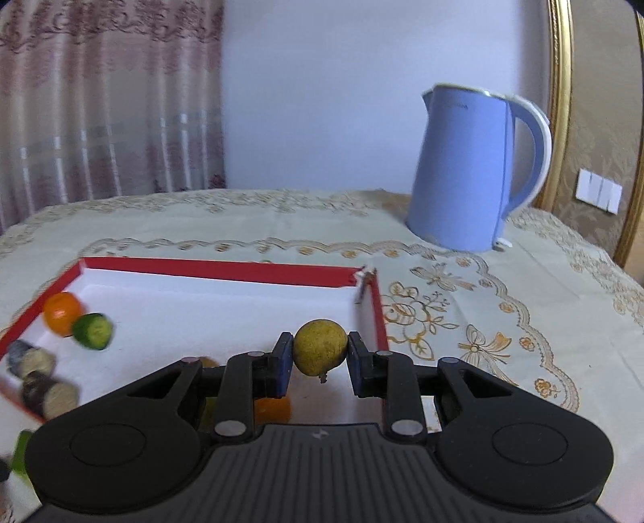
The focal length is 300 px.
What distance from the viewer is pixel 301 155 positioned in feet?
3.523

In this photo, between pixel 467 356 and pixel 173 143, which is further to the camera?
pixel 173 143

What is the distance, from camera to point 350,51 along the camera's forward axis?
81.8 centimetres

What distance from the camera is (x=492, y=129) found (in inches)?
12.28

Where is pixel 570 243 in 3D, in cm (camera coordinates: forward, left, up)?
(44.0, -49.4, 4.7)

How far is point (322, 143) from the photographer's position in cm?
102.3

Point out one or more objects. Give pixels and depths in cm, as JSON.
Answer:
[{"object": "red tray", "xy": [217, 270], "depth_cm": 26.2}, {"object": "small yellow-green fruit", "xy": [320, 352], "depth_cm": 12.5}]

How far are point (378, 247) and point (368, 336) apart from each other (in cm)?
18.1

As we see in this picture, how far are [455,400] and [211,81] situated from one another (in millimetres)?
1353

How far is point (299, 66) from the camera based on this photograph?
0.907m

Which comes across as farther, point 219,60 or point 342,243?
point 219,60

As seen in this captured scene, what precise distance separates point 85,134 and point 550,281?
1215 mm

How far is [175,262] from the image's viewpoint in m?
0.262

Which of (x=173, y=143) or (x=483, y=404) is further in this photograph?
(x=173, y=143)

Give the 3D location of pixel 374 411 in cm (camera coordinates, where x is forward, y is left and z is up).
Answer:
(17.4, -3.5, -9.1)

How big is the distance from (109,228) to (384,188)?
2.828ft

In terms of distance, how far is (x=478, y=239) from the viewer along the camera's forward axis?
1.243 ft

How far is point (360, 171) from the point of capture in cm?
101.8
